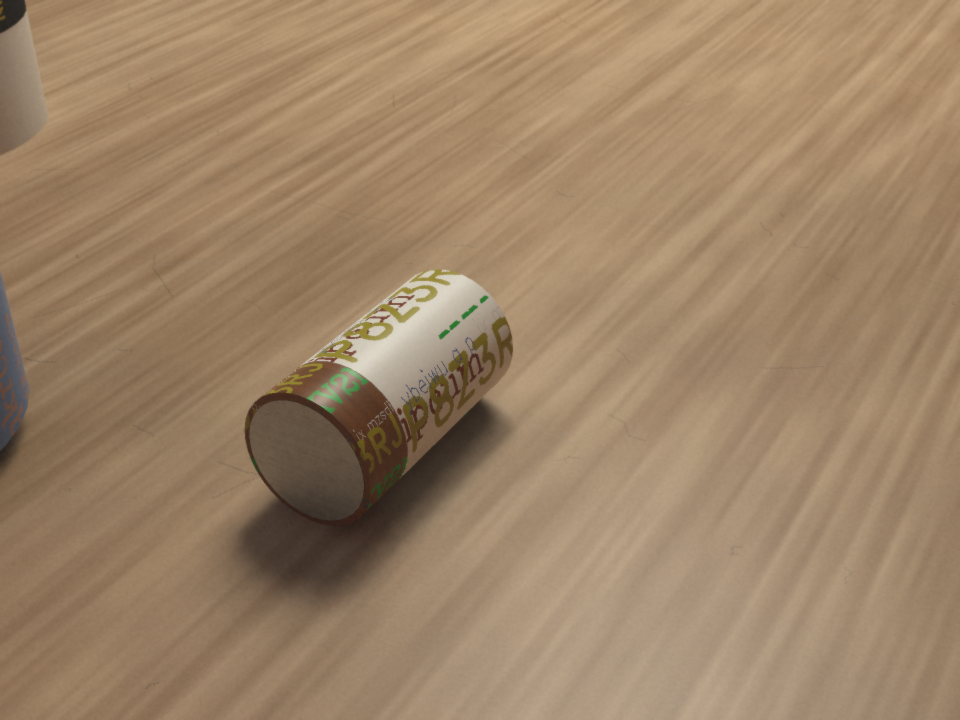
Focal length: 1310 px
- Tell me which of the battery at (378, 397) and the spot at (1, 96) is more distant from the lens.
- the spot at (1, 96)
- How far into the scene is the spot at (515, 161), counting from the camera? Say it as you would aloud.
- four hundred forty-five millimetres
- From this vantage point, how far off is the spot at (492, 337)? Say it as you would aloud.
- three hundred five millimetres
